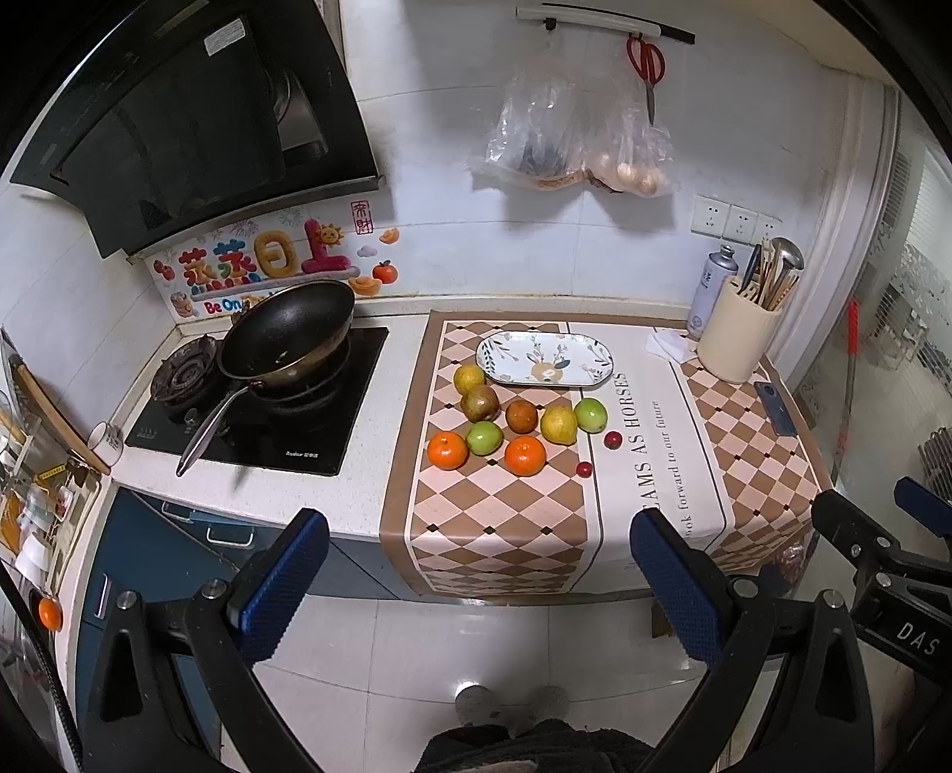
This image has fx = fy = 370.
Question: From this photo, how wide is the yellow fruit near (560, 425)?
Answer: 62 millimeters

Question: Compute the depth of the oval plate near (530, 358) in camera coordinates.
Answer: 748 millimeters

Question: Along whichever side is longest, how long is the oval plate near (530, 358)?
Answer: 281 millimeters

Question: Between the oval plate near (530, 358) and the dark stovetop near (305, 444), how far is it?
Answer: 477 millimeters

